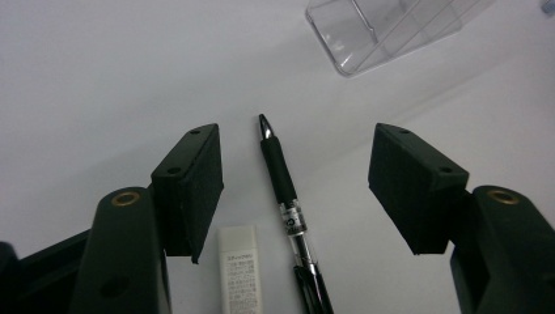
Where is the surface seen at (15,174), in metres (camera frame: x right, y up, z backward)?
(-0.136, -0.009, -0.147)

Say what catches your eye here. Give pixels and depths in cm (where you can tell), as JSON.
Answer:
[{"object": "black pen", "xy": [286, 202], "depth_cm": 16.3}, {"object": "clear organiser", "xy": [385, 30]}, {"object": "white eraser", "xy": [240, 275], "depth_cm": 13.9}]

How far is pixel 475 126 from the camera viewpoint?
212 mm

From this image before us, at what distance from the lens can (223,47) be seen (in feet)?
0.611

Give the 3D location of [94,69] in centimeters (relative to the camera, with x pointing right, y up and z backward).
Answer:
(-10.8, 5.2, -16.7)

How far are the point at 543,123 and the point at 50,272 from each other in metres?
0.313

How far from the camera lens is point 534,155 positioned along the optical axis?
0.709 feet

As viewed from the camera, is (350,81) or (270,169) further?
(350,81)

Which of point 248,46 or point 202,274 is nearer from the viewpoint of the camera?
point 202,274

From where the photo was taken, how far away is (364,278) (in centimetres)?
17.0

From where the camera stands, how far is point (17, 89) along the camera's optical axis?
6.15 inches

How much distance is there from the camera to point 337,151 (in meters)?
0.185

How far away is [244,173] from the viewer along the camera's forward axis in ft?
0.559

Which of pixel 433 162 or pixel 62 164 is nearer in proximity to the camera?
pixel 433 162

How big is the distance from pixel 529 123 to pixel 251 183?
22.4cm

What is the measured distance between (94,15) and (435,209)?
0.211m

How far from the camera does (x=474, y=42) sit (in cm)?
23.0

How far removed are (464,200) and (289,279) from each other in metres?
0.112
